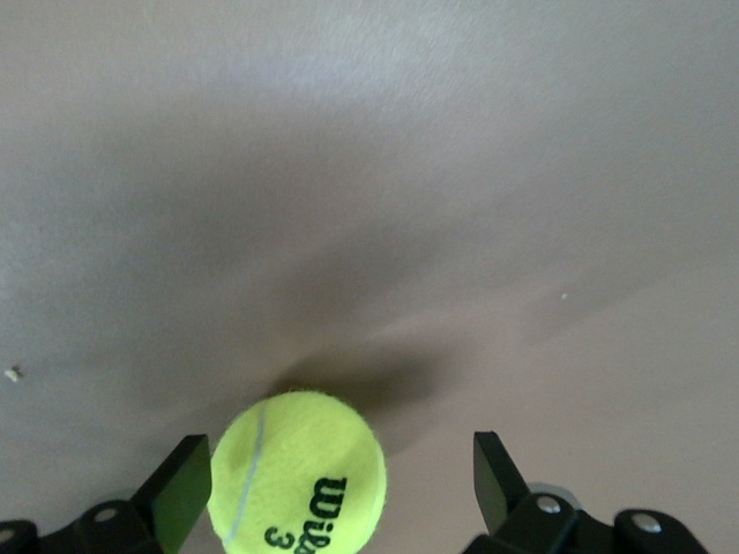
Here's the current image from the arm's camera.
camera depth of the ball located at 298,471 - 14.8 cm.
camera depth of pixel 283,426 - 15.8 cm.
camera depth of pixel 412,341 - 19.3 cm.
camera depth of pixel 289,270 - 17.5 cm.
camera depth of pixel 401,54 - 15.4 cm.
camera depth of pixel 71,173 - 15.3 cm.
